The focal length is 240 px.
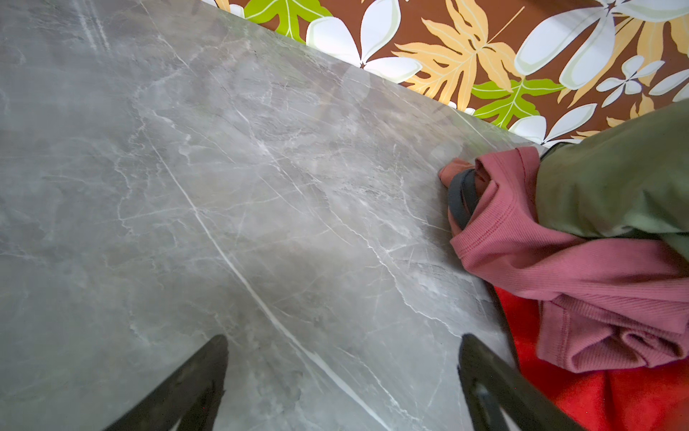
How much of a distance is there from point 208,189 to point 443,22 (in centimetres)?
46.6

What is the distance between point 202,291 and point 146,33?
0.317 meters

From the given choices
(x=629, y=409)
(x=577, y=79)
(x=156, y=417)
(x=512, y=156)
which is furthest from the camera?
(x=577, y=79)

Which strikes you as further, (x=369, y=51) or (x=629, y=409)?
(x=369, y=51)

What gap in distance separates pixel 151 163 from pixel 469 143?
473 mm

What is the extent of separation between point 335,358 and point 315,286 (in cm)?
5.4

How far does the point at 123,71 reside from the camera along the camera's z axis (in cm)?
25.4

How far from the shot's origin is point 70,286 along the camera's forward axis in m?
0.155

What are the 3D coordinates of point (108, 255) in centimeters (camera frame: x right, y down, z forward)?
(-16.5, 2.8, 17.0)

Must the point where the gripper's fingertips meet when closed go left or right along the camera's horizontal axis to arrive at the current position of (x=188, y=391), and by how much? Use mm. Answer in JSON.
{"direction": "left", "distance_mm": 44}

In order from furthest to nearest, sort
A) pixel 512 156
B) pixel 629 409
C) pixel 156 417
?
pixel 512 156, pixel 629 409, pixel 156 417

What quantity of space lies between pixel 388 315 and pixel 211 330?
144mm

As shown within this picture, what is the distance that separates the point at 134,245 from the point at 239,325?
96 mm

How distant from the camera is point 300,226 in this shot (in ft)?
0.774

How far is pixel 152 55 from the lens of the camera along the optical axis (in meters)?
0.281

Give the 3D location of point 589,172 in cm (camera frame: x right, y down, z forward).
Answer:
(21.1, -3.3, 20.7)

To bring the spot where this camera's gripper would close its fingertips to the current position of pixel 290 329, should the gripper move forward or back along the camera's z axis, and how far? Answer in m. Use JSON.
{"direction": "forward", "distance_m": 0.093}

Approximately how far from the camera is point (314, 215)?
24.8 cm

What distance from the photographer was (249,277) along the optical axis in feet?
0.642

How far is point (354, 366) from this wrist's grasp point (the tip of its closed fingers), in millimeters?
115

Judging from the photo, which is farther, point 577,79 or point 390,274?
point 577,79

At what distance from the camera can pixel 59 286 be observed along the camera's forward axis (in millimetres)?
153

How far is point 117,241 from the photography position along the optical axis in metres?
0.175

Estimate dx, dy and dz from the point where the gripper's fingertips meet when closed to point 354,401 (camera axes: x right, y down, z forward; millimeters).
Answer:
(9, 79, 84)

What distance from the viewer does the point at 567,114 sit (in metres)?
0.552

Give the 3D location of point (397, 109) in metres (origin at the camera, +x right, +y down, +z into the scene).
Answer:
(0.094, -0.168, 0.417)

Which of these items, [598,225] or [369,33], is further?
[369,33]
